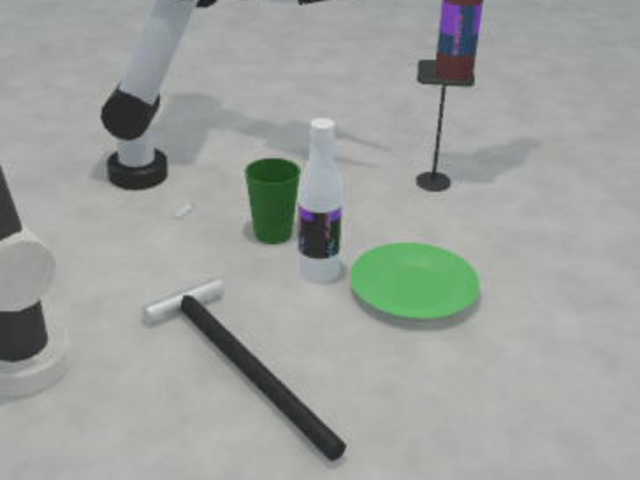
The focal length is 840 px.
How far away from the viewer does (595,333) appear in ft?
3.603

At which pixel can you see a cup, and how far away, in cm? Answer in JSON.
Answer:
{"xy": [273, 197], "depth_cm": 120.0}

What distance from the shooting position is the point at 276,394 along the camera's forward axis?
0.954 metres

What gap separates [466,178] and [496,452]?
2.056 ft

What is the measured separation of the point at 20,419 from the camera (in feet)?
3.090

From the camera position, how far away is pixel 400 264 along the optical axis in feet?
3.966

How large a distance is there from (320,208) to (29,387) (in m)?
0.426

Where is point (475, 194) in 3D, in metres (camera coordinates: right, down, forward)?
(0.259, -0.076, 1.398)

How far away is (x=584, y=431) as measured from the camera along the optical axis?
94.9 cm

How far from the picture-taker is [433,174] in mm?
1412

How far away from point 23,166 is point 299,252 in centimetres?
57.5

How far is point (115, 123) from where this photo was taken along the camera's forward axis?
1322 mm

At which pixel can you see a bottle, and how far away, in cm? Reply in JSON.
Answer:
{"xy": [320, 208], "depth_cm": 111.0}

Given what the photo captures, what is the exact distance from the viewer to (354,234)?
1284 mm

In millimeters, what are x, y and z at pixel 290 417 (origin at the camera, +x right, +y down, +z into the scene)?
(-33, 198, 934)

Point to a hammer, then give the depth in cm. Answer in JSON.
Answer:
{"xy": [245, 361], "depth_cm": 99.9}

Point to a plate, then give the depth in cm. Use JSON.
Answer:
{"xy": [414, 280], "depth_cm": 118.0}
